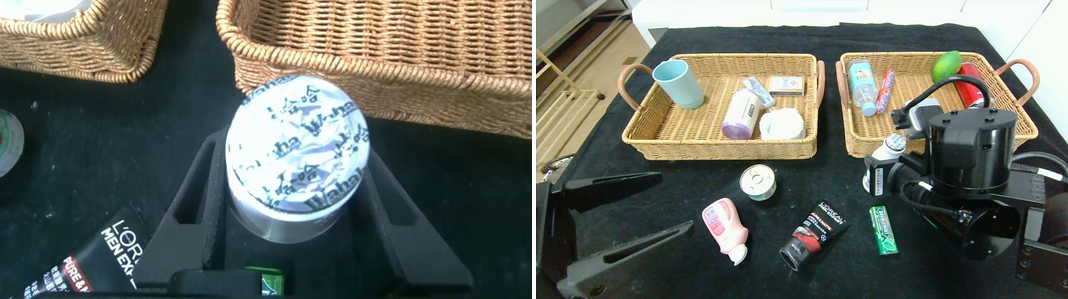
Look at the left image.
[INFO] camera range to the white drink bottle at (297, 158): 84 mm
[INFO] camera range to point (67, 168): 209 mm
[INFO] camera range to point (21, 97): 221 mm
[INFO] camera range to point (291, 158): 84 mm
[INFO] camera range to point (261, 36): 213 mm
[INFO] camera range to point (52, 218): 203 mm
